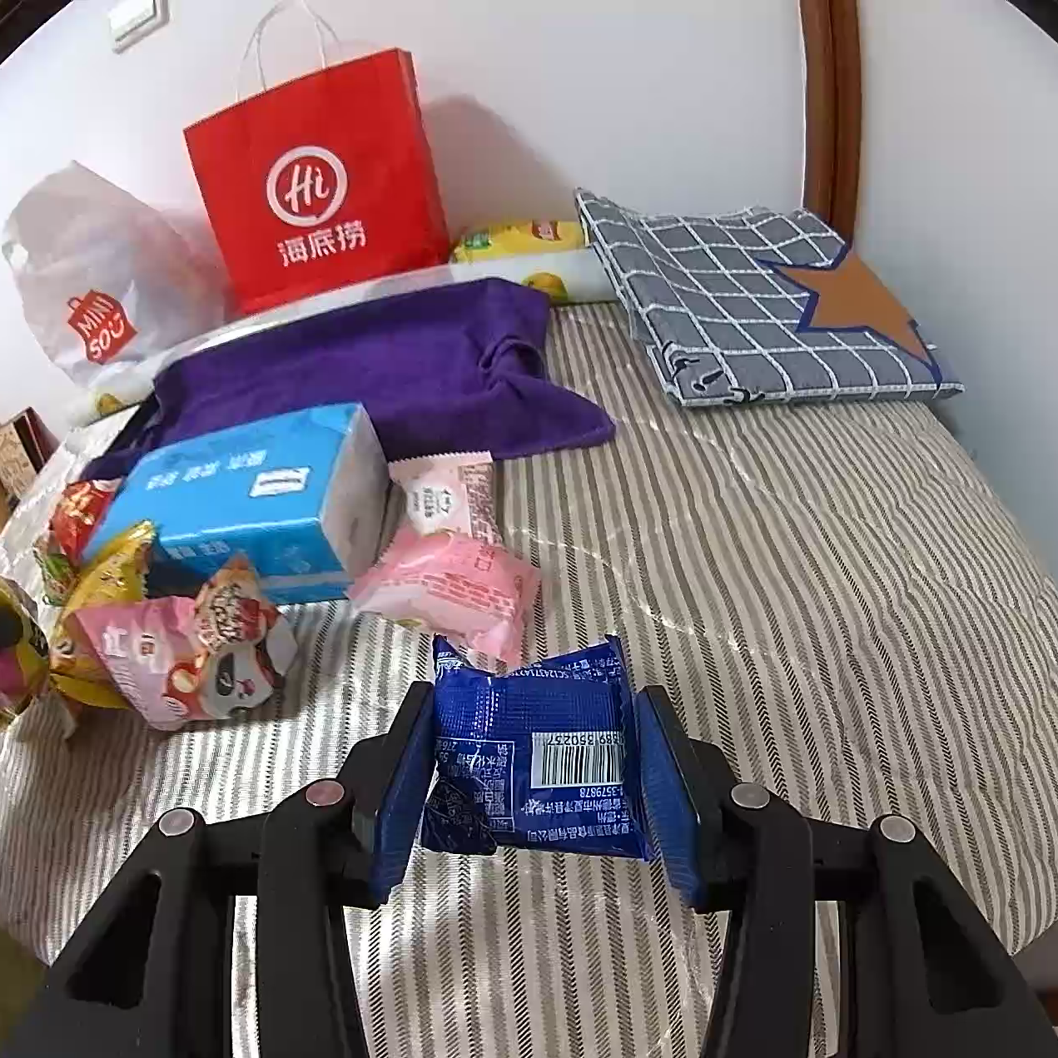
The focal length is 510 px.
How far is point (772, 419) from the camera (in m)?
0.292
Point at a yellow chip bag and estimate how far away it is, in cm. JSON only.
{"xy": [113, 580], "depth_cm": 16.2}
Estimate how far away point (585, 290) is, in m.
0.403
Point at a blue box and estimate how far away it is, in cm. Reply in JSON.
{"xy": [289, 490], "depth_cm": 19.1}
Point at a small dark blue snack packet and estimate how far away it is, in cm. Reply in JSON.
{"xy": [538, 746], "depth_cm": 10.2}
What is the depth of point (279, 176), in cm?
32.9
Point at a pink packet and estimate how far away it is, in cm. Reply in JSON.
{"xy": [460, 588], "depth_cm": 18.9}
